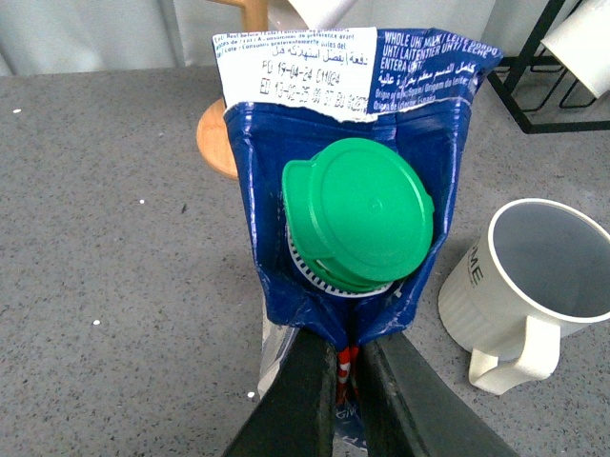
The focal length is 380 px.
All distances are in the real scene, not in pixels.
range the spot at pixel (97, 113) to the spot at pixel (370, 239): 0.42 m.
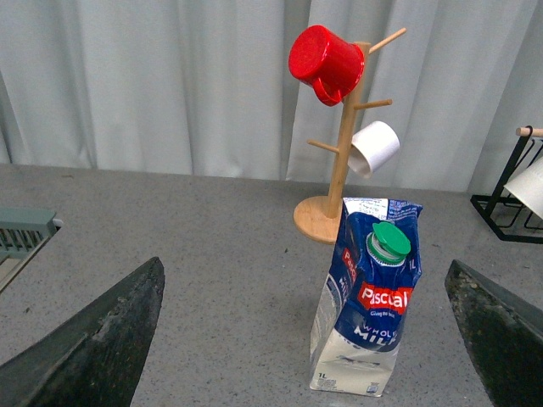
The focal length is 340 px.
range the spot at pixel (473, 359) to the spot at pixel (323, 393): 0.29 m.
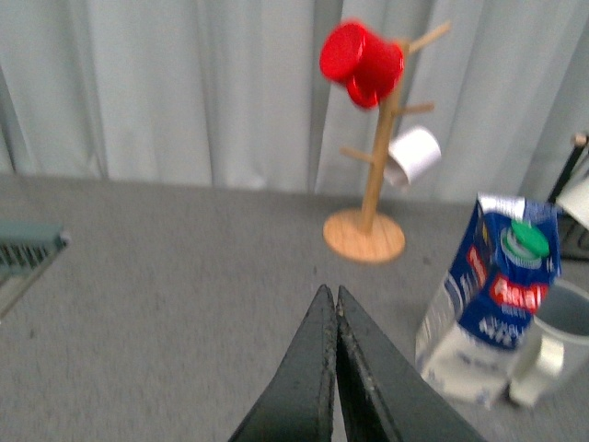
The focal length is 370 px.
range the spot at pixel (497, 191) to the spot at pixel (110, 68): 0.71 m.
